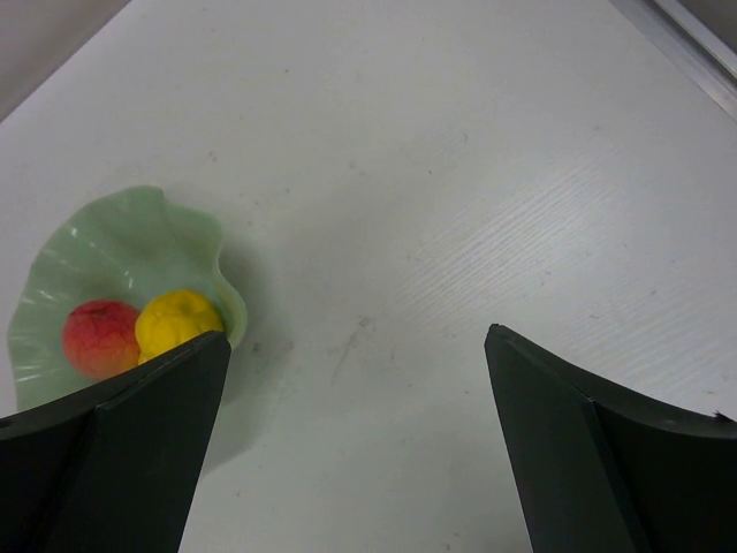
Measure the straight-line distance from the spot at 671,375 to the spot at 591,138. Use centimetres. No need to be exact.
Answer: about 17 cm
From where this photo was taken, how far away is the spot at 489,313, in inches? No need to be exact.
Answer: about 13 in
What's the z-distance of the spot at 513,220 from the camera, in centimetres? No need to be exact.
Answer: about 32 cm
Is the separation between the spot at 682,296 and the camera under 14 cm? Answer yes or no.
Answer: no
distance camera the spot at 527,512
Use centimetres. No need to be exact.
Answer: about 11 cm
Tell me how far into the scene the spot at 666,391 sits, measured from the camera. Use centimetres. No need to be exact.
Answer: about 28 cm
